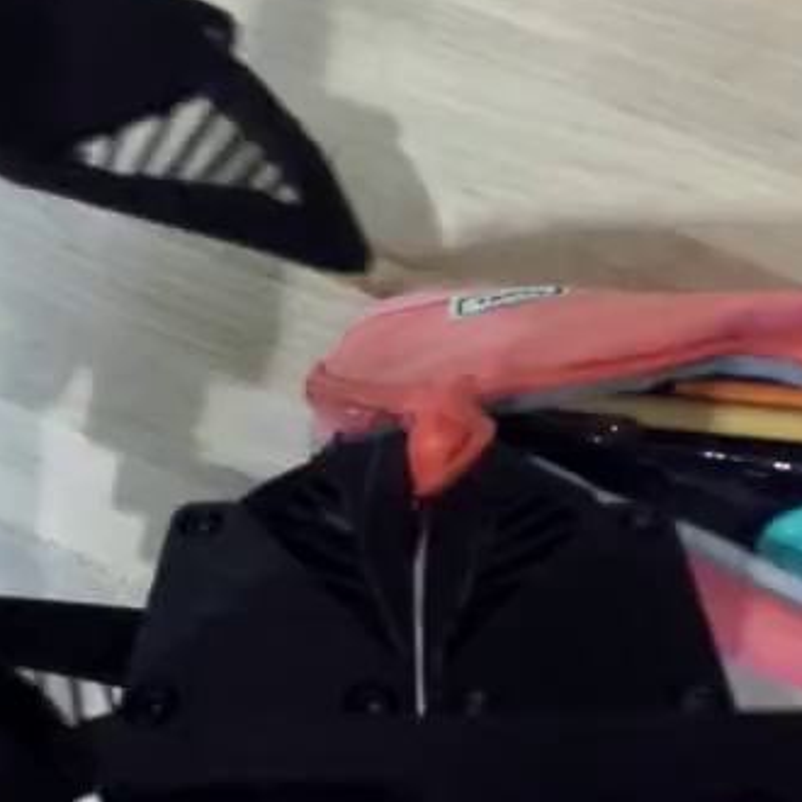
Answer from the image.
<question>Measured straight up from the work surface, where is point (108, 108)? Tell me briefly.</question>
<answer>Relative to the work surface, the height of point (108, 108) is 15.5 cm.</answer>
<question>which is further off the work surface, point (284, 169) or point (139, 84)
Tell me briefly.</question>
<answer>The one that's higher is point (139, 84).</answer>
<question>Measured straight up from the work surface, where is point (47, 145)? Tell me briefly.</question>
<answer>Point (47, 145) is 16.0 cm above the work surface.</answer>
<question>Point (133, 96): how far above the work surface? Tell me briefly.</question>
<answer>Measured up from the work surface, point (133, 96) is at 15.3 cm.</answer>
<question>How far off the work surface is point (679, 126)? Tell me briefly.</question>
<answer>Point (679, 126) is 0.0 cm above the work surface.</answer>
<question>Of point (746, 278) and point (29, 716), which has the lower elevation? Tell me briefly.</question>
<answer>The one that's lower is point (746, 278).</answer>
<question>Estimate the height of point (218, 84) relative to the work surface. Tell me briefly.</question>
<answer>Relative to the work surface, the height of point (218, 84) is 14.1 cm.</answer>
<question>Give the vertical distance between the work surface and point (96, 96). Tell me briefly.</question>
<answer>Relative to the work surface, the height of point (96, 96) is 15.7 cm.</answer>
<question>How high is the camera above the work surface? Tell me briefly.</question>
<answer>The camera is 31.9 cm above the work surface.</answer>
